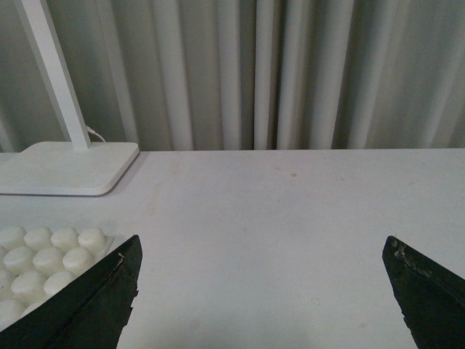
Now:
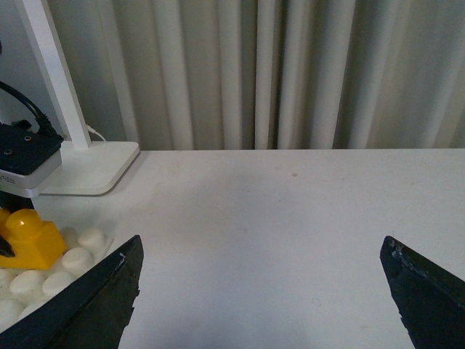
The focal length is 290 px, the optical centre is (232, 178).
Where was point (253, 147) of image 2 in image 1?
[253, 147]
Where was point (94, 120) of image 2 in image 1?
[94, 121]
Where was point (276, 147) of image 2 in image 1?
[275, 147]
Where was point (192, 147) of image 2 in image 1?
[192, 148]
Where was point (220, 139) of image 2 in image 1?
[219, 140]
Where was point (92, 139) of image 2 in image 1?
[92, 140]
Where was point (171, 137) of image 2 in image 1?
[171, 137]
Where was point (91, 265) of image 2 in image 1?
[91, 264]
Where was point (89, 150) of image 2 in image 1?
[88, 151]
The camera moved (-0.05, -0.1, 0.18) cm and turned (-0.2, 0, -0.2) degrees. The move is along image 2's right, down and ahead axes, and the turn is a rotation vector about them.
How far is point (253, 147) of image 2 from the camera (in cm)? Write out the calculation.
Same point in image 1: (253, 147)
Lens distortion: small
Without the rotation = (253, 147) rotated by (0.2, 0, 0.2) degrees = (253, 146)
Disparity in y = 146 - 147 = -1 px, too small to triangulate
Estimated depth ~ 61.0 cm
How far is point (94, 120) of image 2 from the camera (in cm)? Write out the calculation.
Same point in image 1: (94, 121)
Lens distortion: small
Without the rotation = (94, 121) rotated by (0.2, 0, 0.2) degrees = (94, 119)
Disparity in y = 119 - 120 = -1 px, too small to triangulate
Estimated depth ~ 58.9 cm
